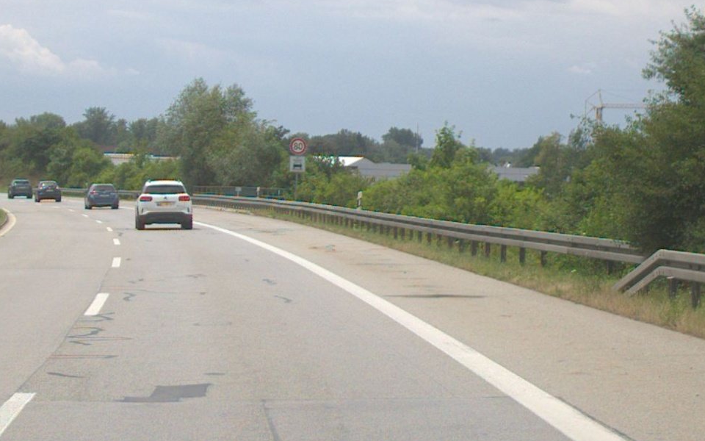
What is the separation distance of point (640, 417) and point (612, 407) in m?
0.85

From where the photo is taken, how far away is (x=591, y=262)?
4025cm

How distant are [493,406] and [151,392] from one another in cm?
290

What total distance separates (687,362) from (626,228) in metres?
17.1

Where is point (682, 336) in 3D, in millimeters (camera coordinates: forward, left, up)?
(25594, -3330, -1161)

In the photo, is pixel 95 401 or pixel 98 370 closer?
pixel 95 401

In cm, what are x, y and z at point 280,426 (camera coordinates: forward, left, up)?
(1634, 46, -133)

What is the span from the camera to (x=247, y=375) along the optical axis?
20748mm

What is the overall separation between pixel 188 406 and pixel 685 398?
141 inches

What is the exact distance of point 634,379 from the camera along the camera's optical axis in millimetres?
20015

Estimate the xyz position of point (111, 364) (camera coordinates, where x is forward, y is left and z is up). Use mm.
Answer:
(22222, 2132, -1271)

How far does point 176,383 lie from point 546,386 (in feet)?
9.72

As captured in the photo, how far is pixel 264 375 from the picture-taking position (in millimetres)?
20674

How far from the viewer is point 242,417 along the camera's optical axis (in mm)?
16927

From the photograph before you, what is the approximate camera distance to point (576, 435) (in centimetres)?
1542

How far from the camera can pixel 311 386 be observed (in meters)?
19.4

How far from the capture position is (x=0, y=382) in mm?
20098

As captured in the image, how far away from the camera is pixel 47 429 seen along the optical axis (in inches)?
637

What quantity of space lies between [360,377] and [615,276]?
526 inches
